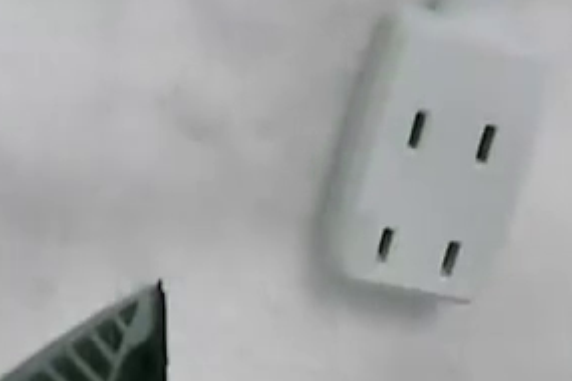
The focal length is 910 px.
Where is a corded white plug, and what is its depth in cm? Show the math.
Position in the image: (444, 119)
Edges: (349, 112), (529, 157)
Apparent size = sqrt((529 - 349)**2 + (157 - 112)**2) = 186 px
Actual size ~ 3.3 cm
Distance from the camera = focal length * actual size / apparent size = 910 * 3.3 / 186 = 16.1 cm
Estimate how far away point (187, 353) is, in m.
0.182
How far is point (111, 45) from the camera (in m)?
0.158
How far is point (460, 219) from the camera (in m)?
0.168
